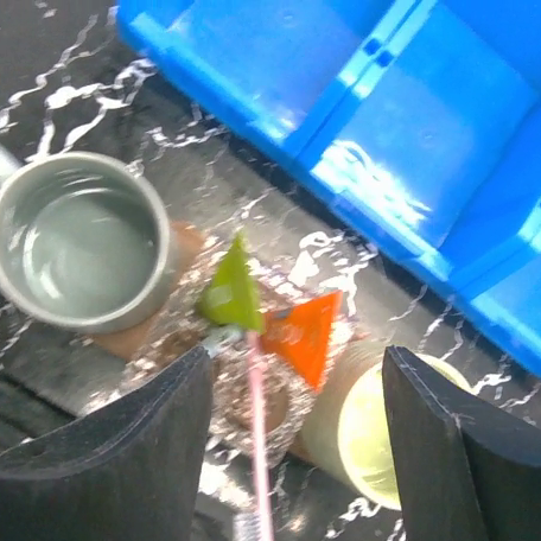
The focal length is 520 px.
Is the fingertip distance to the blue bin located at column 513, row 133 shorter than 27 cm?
Nope.

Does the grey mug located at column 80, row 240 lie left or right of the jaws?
Left.

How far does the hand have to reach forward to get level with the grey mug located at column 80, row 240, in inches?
6.4 in.

